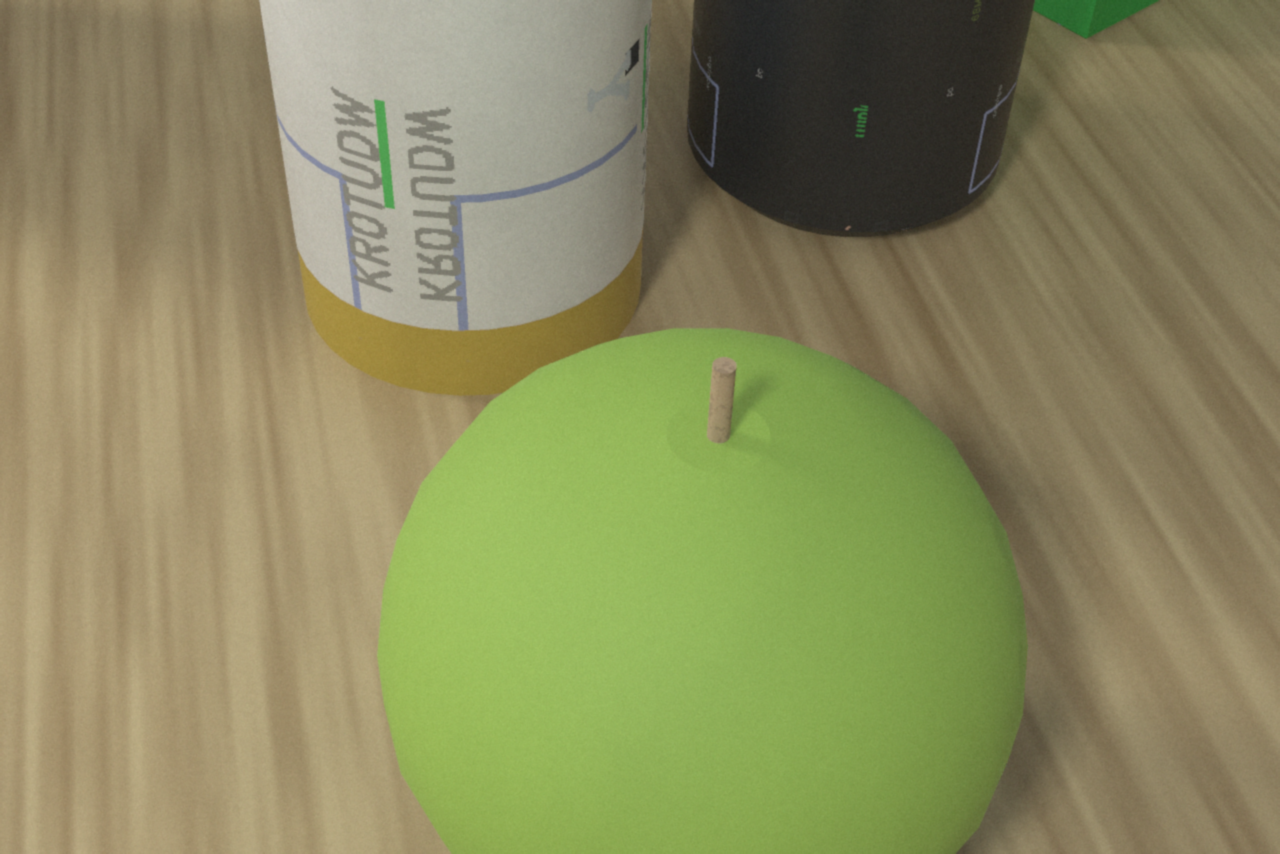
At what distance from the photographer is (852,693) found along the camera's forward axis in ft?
0.549

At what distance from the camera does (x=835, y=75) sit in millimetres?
286

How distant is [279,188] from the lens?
32.4cm

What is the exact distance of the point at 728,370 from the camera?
0.170 meters

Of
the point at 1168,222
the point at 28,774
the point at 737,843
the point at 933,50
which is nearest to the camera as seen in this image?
the point at 737,843

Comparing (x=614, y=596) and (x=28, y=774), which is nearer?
(x=614, y=596)

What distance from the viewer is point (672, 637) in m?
0.166

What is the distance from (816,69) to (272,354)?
107 mm

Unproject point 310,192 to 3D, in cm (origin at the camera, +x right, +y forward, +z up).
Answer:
(-5.3, 26.7, 3.8)

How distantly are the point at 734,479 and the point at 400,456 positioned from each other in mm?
112

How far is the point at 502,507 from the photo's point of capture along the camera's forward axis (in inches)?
6.99

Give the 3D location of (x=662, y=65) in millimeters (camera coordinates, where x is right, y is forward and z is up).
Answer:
(5, 358, 78)

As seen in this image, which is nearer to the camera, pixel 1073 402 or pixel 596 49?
pixel 596 49

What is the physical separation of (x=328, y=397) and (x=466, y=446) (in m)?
0.098

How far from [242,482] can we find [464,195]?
60mm

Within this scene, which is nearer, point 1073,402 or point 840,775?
point 840,775

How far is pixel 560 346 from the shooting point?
0.283 meters

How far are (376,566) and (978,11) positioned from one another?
13.7cm

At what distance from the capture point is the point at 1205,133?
1.134 feet

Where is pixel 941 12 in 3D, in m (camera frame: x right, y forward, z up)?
(0.051, 0.278, 0.069)

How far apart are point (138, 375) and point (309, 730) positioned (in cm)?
8.2

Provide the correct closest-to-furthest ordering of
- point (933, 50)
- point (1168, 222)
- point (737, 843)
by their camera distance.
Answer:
point (737, 843), point (933, 50), point (1168, 222)

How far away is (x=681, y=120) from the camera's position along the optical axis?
344 mm
